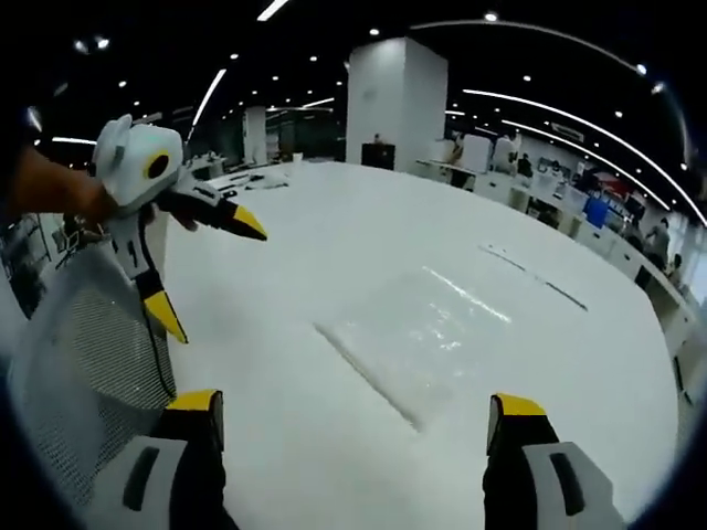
<question>Looking at this photo, would you say point column 232, row 380 is nearer to the camera than point column 313, row 310?</question>
<answer>yes</answer>
<question>What's the distance from my viewpoint to point column 316, row 209? Tell me briefly.</question>
<answer>Roughly 60.7 cm from the viewpoint.</answer>
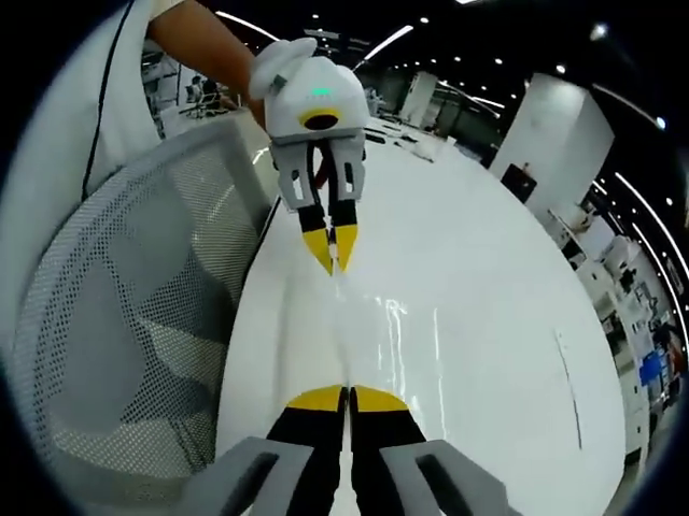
<question>Looking at this photo, would you say point column 402, row 109 is nearer to the camera than point column 487, row 358?</question>
<answer>no</answer>
<question>What's the distance from my viewpoint to point column 317, row 375? Tell me briefly.</question>
<answer>Roughly 19.5 cm from the viewpoint.</answer>
